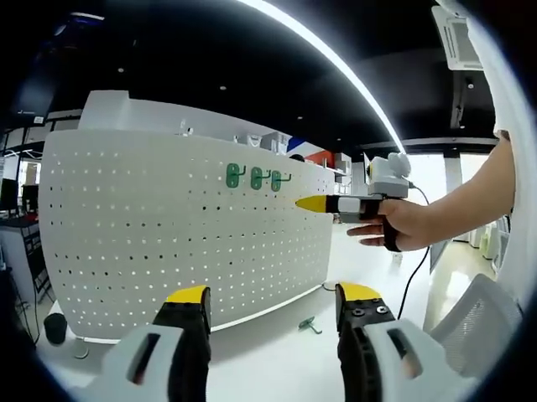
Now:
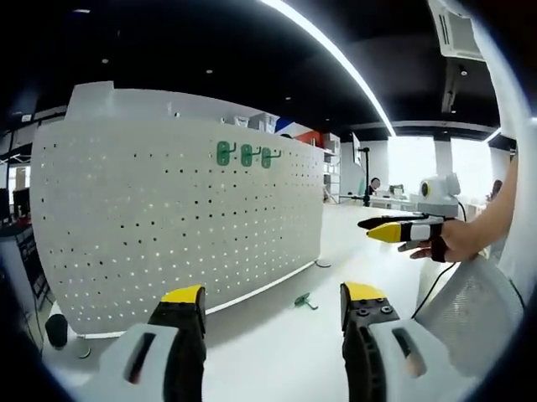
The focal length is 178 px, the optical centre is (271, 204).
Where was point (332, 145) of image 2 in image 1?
[343, 165]
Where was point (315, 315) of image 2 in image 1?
[318, 339]
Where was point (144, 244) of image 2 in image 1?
[150, 261]
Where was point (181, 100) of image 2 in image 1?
[195, 116]
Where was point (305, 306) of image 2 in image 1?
[309, 330]
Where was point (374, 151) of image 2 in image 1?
hidden
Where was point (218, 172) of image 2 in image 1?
[227, 195]
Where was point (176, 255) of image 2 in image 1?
[182, 273]
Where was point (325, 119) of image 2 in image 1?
[337, 138]
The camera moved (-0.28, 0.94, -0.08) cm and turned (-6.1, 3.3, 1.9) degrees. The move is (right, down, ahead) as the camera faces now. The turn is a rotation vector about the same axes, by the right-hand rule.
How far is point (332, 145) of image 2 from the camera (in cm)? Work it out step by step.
In image 1: (343, 165)
Lens distortion: too large to triangulate
Depth ≈ 462.2 cm
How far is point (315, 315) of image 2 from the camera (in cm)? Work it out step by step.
In image 1: (318, 339)
Lens distortion: too large to triangulate
Depth ≈ 30.7 cm
